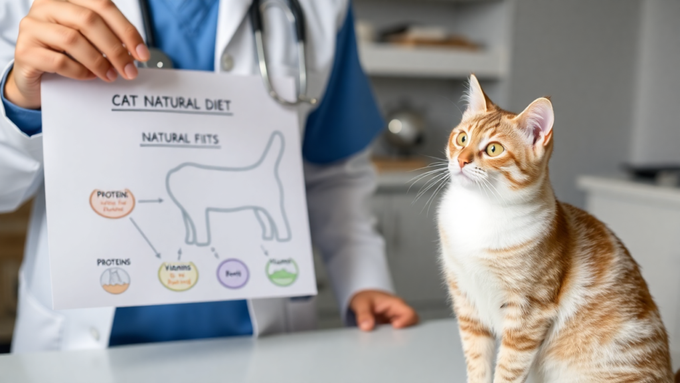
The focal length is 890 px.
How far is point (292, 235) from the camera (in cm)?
99.5
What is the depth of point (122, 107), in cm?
95.3
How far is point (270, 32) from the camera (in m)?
1.095
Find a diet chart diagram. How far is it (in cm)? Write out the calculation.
Location: (173, 193)
Edge pixels: (47, 166), (306, 217)
Size in the image = √((306 − 47)² + (217 − 166)²) = 264 px
Real size ≈ 28.6 cm
Depth = focal length × real size / size in the image = 890 × 28.6 / 264 = 96.4 cm
